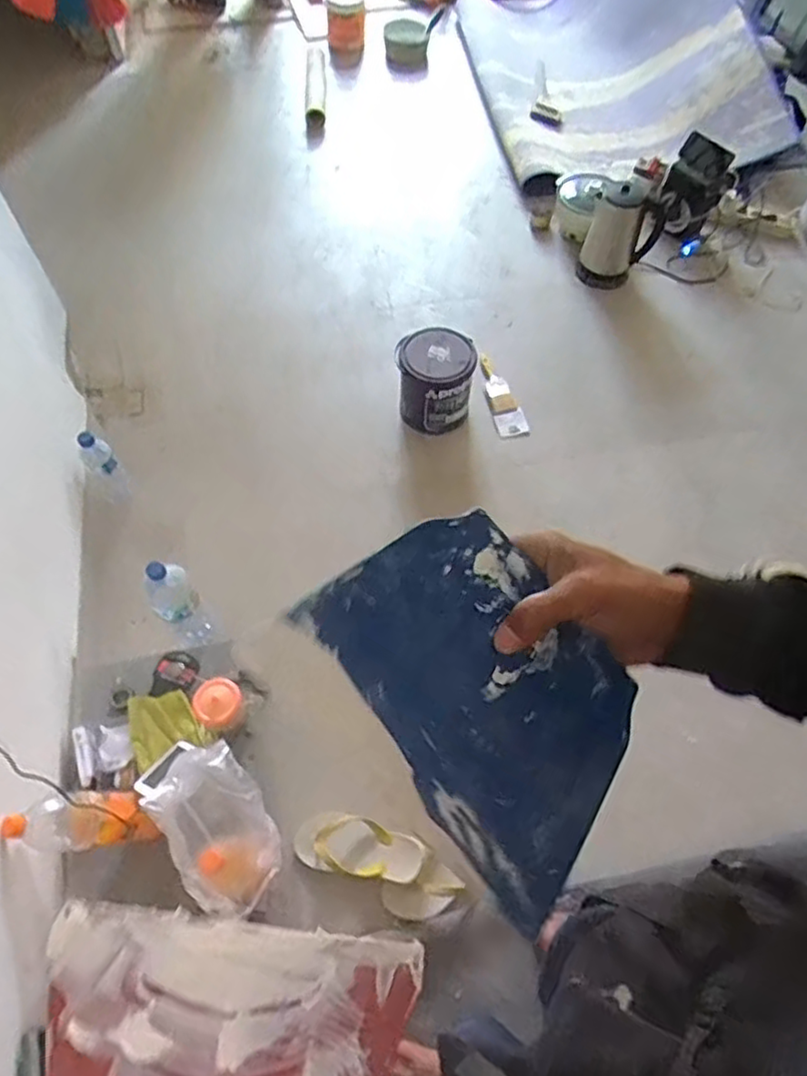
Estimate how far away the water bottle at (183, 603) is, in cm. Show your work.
Opposite edges: (154, 561), (197, 646)
True size ≈ 18.4 cm
Apparent size = √((197 - 154)² + (646 - 561)²) = 95 px
Focal length ≈ 680 px
Distance = focal length × true size / apparent size = 680 × 18.4 / 95 = 131.7 cm
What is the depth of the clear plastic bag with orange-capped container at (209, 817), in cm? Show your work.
Opposite edges: (174, 747), (257, 906)
True size ≈ 25.2 cm
Apparent size = √((257 - 174)² + (906 - 747)²) = 179 px
Distance = focal length × true size / apparent size = 680 × 25.2 / 179 = 95.7 cm
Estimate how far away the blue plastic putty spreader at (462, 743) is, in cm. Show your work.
Opposite edges: (292, 606), (539, 933)
True size ≈ 21.9 cm
Apparent size = √((539 - 292)² + (933 - 606)²) = 410 px
Distance = focal length × true size / apparent size = 680 × 21.9 / 410 = 36.3 cm
